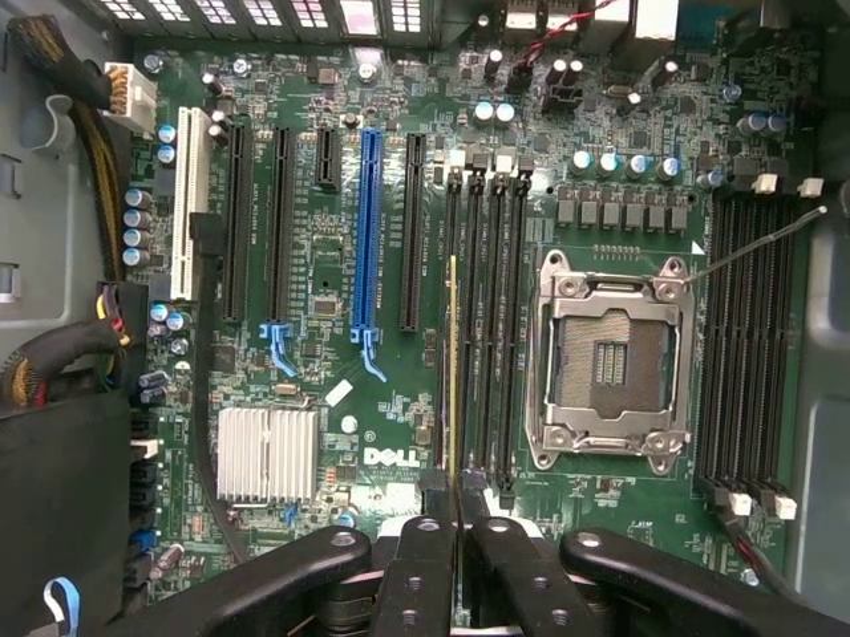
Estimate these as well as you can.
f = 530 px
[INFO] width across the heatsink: 0.045 m
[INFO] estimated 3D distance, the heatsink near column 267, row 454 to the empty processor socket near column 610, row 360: 0.166 m
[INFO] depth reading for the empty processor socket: 0.244 m
